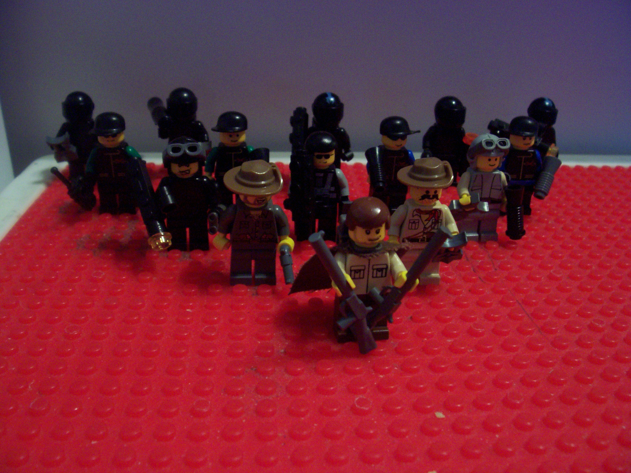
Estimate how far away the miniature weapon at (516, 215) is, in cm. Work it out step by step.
Edge pixels: (515, 185), (515, 239)
True size ~ 2.0 cm
Apparent size = 239 - 185 = 54 px
Focal length ~ 620 px
Distance from the camera = focal length * true size / apparent size = 620 * 2.0 / 54 = 23.0 cm
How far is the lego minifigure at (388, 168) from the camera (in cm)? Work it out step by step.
Edge pixels: (398, 116), (380, 199)
True size ~ 3.5 cm
Apparent size = sqrt((398 - 380)**2 + (199 - 116)**2) = 85 px
Distance from the camera = focal length * true size / apparent size = 620 * 3.5 / 85 = 25.5 cm
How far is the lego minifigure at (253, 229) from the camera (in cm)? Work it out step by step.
Edge pixels: (247, 161), (271, 284)
True size ~ 4.1 cm
Apparent size = sqrt((271 - 247)**2 + (284 - 161)**2) = 125 px
Distance from the camera = focal length * true size / apparent size = 620 * 4.1 / 125 = 20.3 cm
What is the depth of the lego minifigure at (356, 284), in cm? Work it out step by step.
Edge pixels: (386, 205), (339, 341)
True size ~ 4.0 cm
Apparent size = sqrt((386 - 339)**2 + (341 - 205)**2) = 144 px
Distance from the camera = focal length * true size / apparent size = 620 * 4.0 / 144 = 17.2 cm
